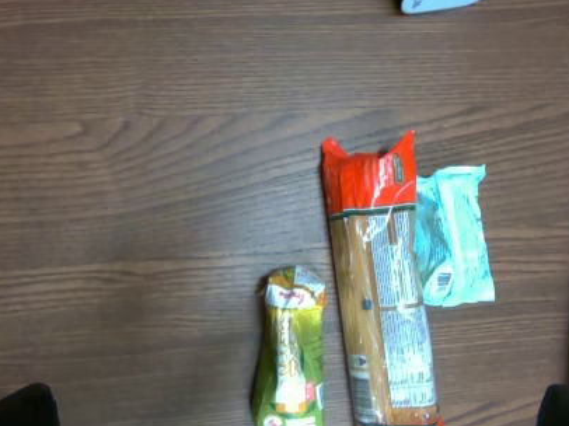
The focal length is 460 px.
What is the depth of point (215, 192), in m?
0.401
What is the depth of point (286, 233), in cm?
40.8
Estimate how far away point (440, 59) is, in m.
0.435
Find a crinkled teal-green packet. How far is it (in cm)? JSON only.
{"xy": [450, 243], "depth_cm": 39.6}
